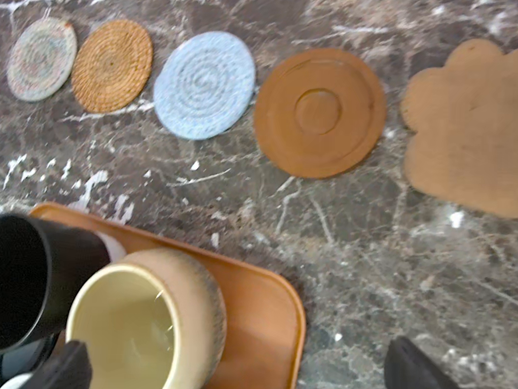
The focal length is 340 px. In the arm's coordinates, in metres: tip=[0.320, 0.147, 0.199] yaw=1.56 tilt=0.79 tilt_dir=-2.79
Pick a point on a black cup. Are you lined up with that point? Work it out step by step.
Black cup: at (30, 263)
Going straight down, the gripper lands at: (313, 296)
Error right in the image ≈ -0.234 m
Error up in the image ≈ 0.023 m
Image right, in the arm's axes = (cos(yaw), sin(yaw)) = (cos(1.56), sin(1.56)) = (0.011, 1.000)
Image up, in the arm's axes = (-sin(yaw), cos(yaw)) = (-1.000, 0.011)
Move = error right * image right + error up * image up = -0.234 * (0.011, 1.000) + 0.023 * (-1.000, 0.011) = (-0.026, -0.234) m
Target = tip + move = (0.320, 0.147) + (-0.026, -0.234) = (0.294, -0.087) m
Length of the move = sqrt((-0.026)^2 + (-0.234)^2) = 0.235 m
Lined up (within 0.02 m)? 0.235 >= 0.02, so no
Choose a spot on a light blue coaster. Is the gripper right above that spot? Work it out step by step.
Light blue coaster: at (205, 82)
Going straight down, the gripper lands at: (313, 296)
Error right in the image ≈ -0.091 m
Error up in the image ≈ 0.185 m
Image right, in the arm's axes = (cos(yaw), sin(yaw)) = (cos(1.56), sin(1.56)) = (0.011, 1.000)
Image up, in the arm's axes = (-sin(yaw), cos(yaw)) = (-1.000, 0.011)
Move = error right * image right + error up * image up = -0.091 * (0.011, 1.000) + 0.185 * (-1.000, 0.011) = (-0.186, -0.089) m
Target = tip + move = (0.320, 0.147) + (-0.186, -0.089) = (0.134, 0.058) m
Length of the move = sqrt((-0.186)^2 + (-0.089)^2) = 0.206 m
Lined up (within 0.02 m)? 0.206 >= 0.02, so no
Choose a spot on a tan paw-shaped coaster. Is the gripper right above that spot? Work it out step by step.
Tan paw-shaped coaster: at (492, 118)
Going straight down, the gripper lands at: (313, 296)
Error right in the image ≈ 0.138 m
Error up in the image ≈ 0.118 m
Image right, in the arm's axes = (cos(yaw), sin(yaw)) = (cos(1.56), sin(1.56)) = (0.011, 1.000)
Image up, in the arm's axes = (-sin(yaw), cos(yaw)) = (-1.000, 0.011)
Move = error right * image right + error up * image up = 0.138 * (0.011, 1.000) + 0.118 * (-1.000, 0.011) = (-0.116, 0.139) m
Target = tip + move = (0.320, 0.147) + (-0.116, 0.139) = (0.204, 0.286) m
Length of the move = sqrt((-0.116)^2 + 0.139^2) = 0.181 m
Lined up (within 0.02 m)? 0.181 >= 0.02, so no
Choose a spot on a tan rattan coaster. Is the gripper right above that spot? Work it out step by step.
Tan rattan coaster: at (114, 61)
Going straight down, the gripper lands at: (313, 296)
Error right in the image ≈ -0.203 m
Error up in the image ≈ 0.230 m
Image right, in the arm's axes = (cos(yaw), sin(yaw)) = (cos(1.56), sin(1.56)) = (0.011, 1.000)
Image up, in the arm's axes = (-sin(yaw), cos(yaw)) = (-1.000, 0.011)
Move = error right * image right + error up * image up = -0.203 * (0.011, 1.000) + 0.230 * (-1.000, 0.011) = (-0.232, -0.200) m
Target = tip + move = (0.320, 0.147) + (-0.232, -0.200) = (0.088, -0.053) m
Length of the move = sqrt((-0.232)^2 + (-0.200)^2) = 0.306 m
Lined up (within 0.02 m)? 0.306 >= 0.02, so no
